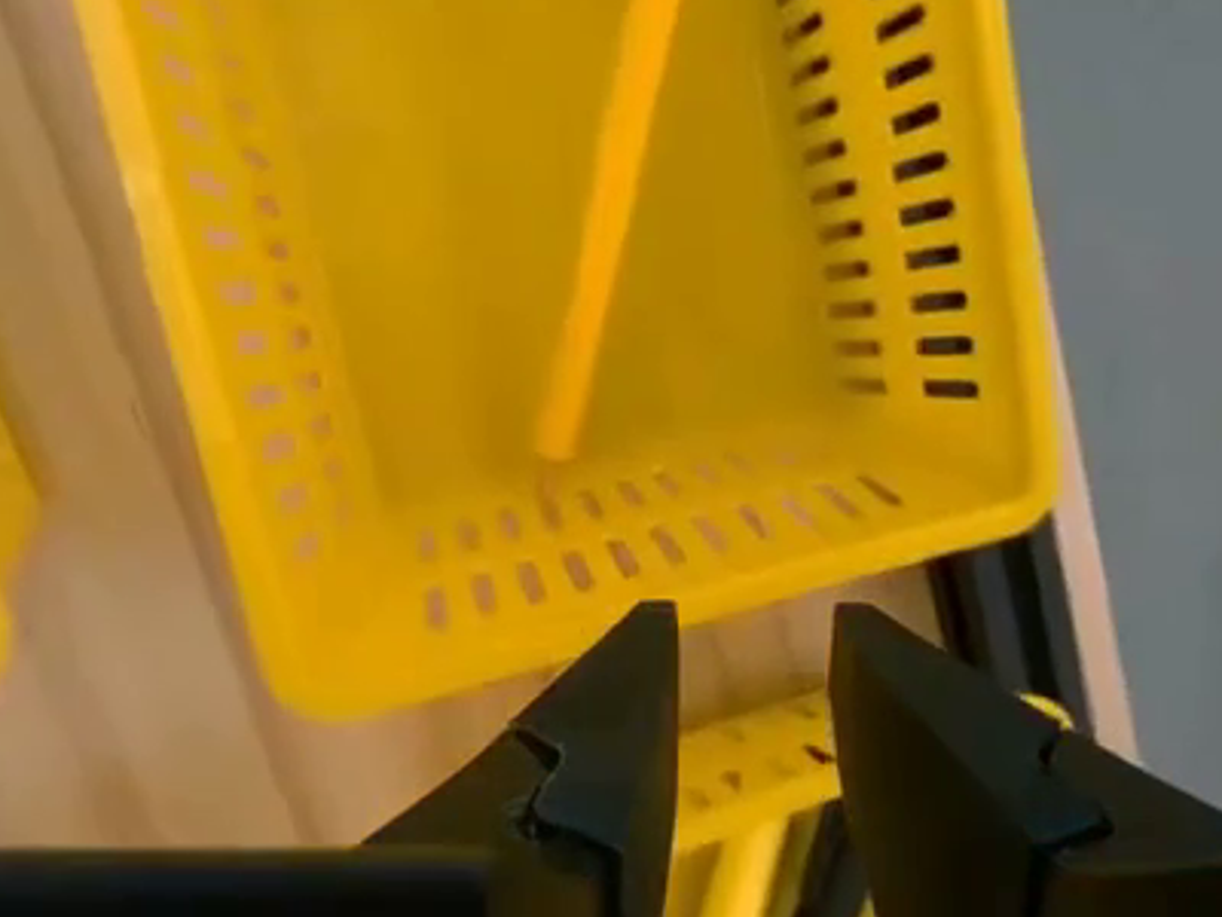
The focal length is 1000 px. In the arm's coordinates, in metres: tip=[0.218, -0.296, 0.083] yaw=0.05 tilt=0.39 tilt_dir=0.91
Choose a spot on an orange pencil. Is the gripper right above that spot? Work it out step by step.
Orange pencil: at (612, 191)
Spot straight below the gripper: (692, 588)
Offset right in the image: about -0.002 m
Offset up in the image: about 0.064 m
Image right, in the arm's axes = (cos(yaw), sin(yaw)) = (cos(0.05), sin(0.05)) = (0.999, 0.050)
Image up, in the arm's axes = (-sin(yaw), cos(yaw)) = (-0.050, 0.999)
Move = offset right * image right + offset up * image up = -0.002 * (0.999, 0.050) + 0.064 * (-0.050, 0.999) = (-0.005, 0.064) m
Goal = tip + move = (0.218, -0.296) + (-0.005, 0.064) = (0.213, -0.232) m
Distance to move = sqrt((-0.005)^2 + 0.064^2) = 0.064 m
Lined up (within 0.02 m)? 0.064 >= 0.02, so no
